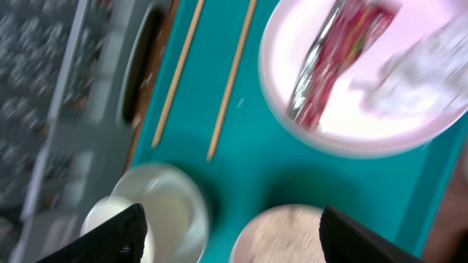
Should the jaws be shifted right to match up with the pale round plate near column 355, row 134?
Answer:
Yes.
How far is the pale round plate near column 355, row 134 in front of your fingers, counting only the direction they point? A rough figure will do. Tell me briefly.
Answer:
Still 130 mm.
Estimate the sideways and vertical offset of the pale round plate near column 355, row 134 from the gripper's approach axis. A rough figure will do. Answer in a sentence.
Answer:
The gripper should go 115 mm to the right and 24 mm down.
